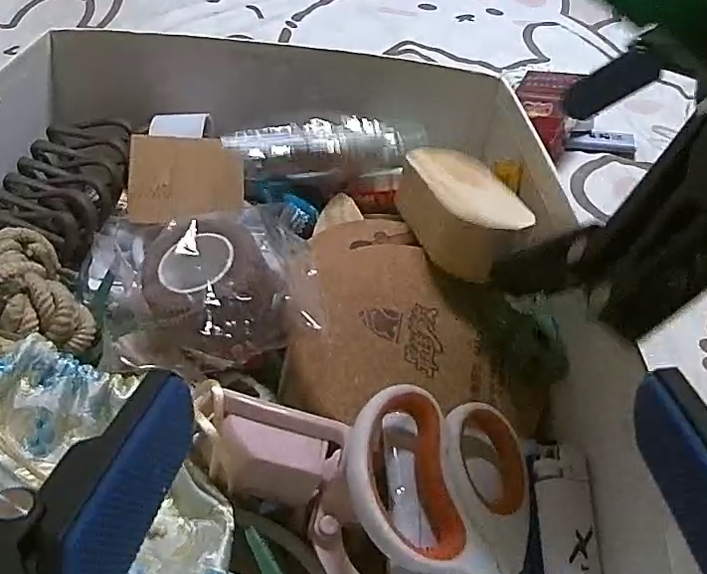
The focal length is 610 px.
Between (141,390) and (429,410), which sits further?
(429,410)

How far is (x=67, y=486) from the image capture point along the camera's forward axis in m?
0.082

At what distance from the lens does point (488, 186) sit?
0.843 ft

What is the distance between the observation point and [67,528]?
73 mm

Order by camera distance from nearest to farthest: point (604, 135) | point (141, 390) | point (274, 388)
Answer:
point (141, 390) → point (274, 388) → point (604, 135)

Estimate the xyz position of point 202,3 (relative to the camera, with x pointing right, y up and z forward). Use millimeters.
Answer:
(-184, 326, 649)

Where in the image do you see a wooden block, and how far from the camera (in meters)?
(464, 210), 0.234 meters

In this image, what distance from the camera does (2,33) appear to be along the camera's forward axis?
0.545 m

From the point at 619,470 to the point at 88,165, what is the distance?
26.6cm

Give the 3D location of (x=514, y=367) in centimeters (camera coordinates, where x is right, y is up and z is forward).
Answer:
(5.9, -3.1, 22.1)

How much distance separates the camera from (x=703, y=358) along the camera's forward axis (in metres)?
0.309

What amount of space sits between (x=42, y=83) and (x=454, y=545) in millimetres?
302

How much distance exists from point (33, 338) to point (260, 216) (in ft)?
0.331

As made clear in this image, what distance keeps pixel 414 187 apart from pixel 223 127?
0.429 ft

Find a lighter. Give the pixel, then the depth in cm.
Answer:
(575,565), 15.6 cm

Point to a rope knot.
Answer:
[19,273]

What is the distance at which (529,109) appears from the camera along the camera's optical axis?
45.6cm

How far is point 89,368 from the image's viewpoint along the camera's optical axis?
177 millimetres

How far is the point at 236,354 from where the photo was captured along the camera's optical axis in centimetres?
20.3

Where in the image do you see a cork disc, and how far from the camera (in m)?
[407,325], 0.219 m
